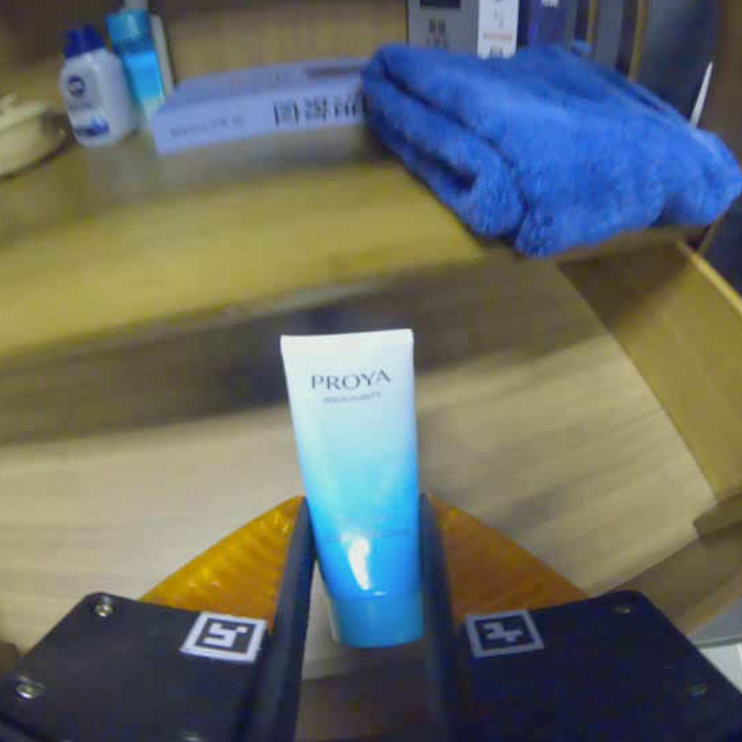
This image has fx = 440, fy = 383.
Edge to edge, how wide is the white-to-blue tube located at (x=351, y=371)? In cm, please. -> 3.2
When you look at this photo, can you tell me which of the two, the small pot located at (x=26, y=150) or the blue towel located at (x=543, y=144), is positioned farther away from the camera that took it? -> small pot
